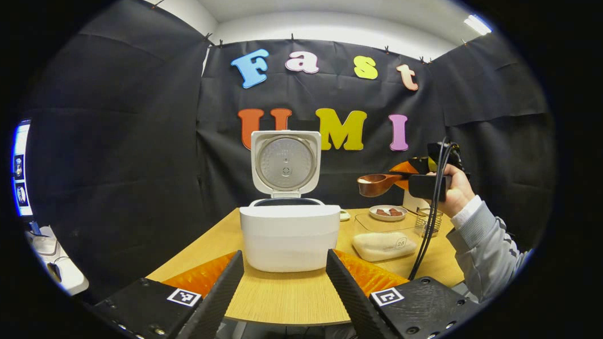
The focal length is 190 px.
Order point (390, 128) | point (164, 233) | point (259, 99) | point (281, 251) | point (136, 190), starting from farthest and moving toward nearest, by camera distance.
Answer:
1. point (390, 128)
2. point (259, 99)
3. point (164, 233)
4. point (136, 190)
5. point (281, 251)

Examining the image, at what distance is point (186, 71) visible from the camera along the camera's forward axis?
2.619 ft

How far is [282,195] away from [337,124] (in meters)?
0.735

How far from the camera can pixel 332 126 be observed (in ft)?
3.698

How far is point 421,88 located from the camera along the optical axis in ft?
3.742

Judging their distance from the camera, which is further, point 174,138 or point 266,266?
point 174,138

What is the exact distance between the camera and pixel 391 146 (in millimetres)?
1177

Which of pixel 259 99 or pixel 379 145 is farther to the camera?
pixel 379 145

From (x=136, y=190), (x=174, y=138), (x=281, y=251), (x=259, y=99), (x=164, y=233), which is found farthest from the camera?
(x=259, y=99)

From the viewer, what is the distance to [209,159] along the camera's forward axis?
40.31 inches

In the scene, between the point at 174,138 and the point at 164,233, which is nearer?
the point at 164,233

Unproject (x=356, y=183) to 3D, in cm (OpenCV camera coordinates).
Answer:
(37.0, 10.7, 118.5)

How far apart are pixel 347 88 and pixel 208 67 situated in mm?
996

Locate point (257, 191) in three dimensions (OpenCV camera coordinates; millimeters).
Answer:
(-272, 155, 1083)

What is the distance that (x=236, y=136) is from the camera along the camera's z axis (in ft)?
3.434

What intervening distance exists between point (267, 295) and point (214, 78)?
1.338m

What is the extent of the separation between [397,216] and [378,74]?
3.749ft

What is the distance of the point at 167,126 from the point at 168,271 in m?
0.827

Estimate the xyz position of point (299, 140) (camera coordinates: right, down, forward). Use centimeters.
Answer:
(-0.7, -10.7, 58.5)

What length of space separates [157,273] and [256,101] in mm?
1110

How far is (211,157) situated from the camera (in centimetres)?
102.8

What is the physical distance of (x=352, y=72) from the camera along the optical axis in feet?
3.595

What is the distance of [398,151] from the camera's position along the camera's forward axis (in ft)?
3.893
